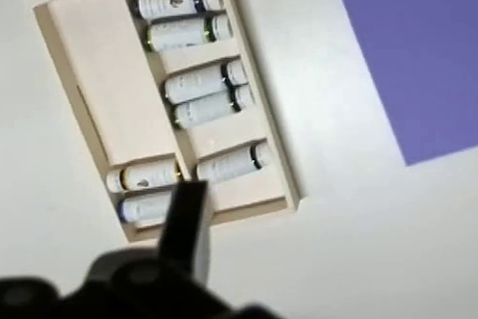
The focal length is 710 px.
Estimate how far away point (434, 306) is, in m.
0.69
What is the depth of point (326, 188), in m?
0.67
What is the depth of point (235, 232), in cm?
70.4
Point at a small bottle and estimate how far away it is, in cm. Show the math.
Location: (191, 32)
Opposite edges: (146, 38), (231, 26)
Apparent size = √((231 - 146)² + (38 - 26)²) = 86 px
True size ≈ 7.8 cm
Distance = focal length × true size / apparent size = 710 × 7.8 / 86 = 64.4 cm
